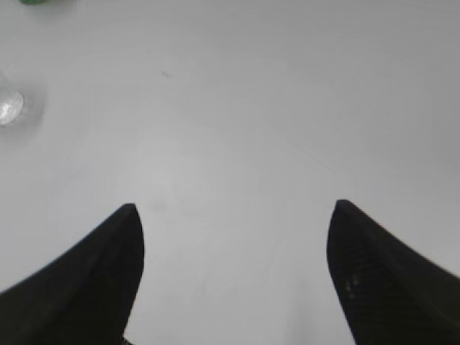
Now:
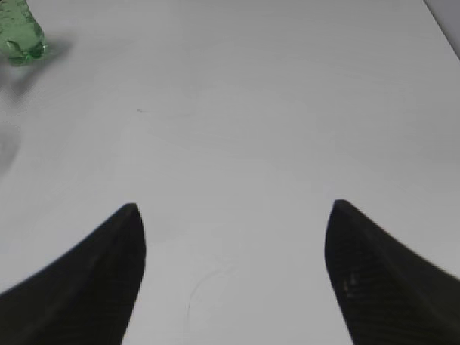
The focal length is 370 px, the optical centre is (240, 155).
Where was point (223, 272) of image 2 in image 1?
[236, 258]
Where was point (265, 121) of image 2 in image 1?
[292, 91]
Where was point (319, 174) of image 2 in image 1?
[341, 162]
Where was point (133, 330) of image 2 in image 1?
[154, 304]
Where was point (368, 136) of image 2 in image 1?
[400, 121]
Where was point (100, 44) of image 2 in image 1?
out of view
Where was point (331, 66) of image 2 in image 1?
[376, 20]
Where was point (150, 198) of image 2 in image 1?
[170, 172]
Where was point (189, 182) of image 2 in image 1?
[209, 158]
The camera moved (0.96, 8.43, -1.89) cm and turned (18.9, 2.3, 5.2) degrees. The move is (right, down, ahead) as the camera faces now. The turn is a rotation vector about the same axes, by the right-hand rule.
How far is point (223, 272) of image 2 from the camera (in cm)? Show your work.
Same point in image 1: (236, 258)
Lens distortion: small
Corrected for the turn = (236, 258) rotated by (-18.9, -2.3, -5.2) degrees = (236, 410)
Disparity in y = 410 - 272 = 138 px
Pixels from centre = 410 - 155 = 255 px
Depth = (focal length * move down - pixels from centre * move ahead) / disparity = (370 * 8.43 - 255 * (-1.89)) / 138 = (3119.1 - (-481.95)) / 138 = 3601.05 / 138 = 26.1 cm
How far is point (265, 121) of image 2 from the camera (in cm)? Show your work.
Same point in image 1: (292, 91)
Lens distortion: small
Corrected for the turn = (292, 91) rotated by (-18.9, -2.3, -5.2) degrees = (276, 210)
Disparity in y = 210 - 121 = 89 px
Pixels from centre = 210 - 155 = 55 px
Depth = (focal length * move down - pixels from centre * move ahead) / disparity = (370 * 8.43 - 55 * (-1.89)) / 89 = (3119.1 - (-103.95)) / 89 = 3223.05 / 89 = 36.2 cm
